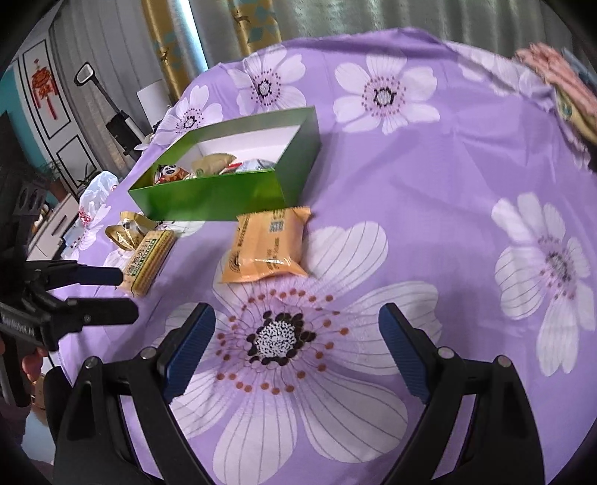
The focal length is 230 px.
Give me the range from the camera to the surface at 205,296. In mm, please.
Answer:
209 millimeters
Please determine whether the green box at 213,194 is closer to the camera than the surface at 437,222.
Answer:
Nope
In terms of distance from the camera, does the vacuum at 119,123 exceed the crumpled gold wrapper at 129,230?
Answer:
Yep
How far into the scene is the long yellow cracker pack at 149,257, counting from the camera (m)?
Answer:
0.242 meters
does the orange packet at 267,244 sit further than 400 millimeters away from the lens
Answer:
Nope
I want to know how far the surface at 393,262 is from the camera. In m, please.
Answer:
0.192 meters
